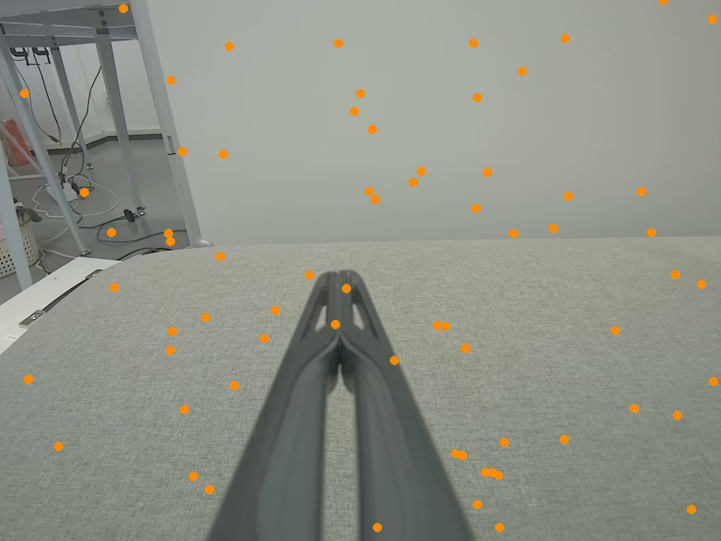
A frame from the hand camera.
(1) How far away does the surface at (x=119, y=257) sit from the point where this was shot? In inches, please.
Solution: Around 47.5 inches
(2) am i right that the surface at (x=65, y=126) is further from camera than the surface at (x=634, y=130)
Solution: Yes
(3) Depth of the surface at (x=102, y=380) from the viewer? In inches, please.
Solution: Around 10.8 inches
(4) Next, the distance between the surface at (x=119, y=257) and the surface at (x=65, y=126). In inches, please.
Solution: Around 65.2 inches
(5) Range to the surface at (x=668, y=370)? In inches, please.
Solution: Around 11.0 inches
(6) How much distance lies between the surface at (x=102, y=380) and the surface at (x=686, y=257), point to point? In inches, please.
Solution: Around 23.9 inches
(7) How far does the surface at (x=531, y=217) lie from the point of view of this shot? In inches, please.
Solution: Around 27.3 inches
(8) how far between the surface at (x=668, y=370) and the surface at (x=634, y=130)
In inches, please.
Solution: Around 19.3 inches
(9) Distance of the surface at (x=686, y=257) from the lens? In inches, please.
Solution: Around 17.3 inches
